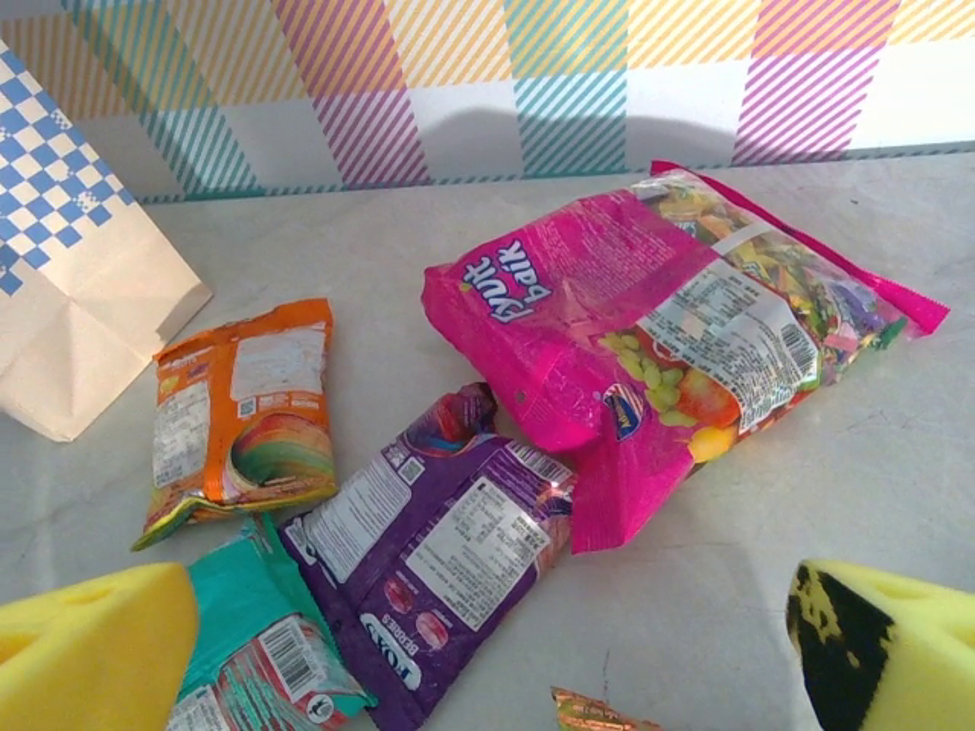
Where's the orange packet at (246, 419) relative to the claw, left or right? left
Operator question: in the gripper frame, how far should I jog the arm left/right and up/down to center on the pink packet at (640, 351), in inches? right: 3.3 inches, down: 2.5 inches
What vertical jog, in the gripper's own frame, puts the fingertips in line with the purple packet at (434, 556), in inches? down: 5.7 inches
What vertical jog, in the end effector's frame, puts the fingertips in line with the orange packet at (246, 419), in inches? down: 4.5 inches
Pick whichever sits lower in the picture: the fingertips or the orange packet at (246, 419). the fingertips
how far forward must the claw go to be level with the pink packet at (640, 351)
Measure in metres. 0.231 metres
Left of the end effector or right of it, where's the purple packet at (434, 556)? left
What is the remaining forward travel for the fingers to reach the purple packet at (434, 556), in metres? 0.159 metres
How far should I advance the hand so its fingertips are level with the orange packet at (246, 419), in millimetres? 242 millimetres
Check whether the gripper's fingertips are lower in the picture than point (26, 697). no
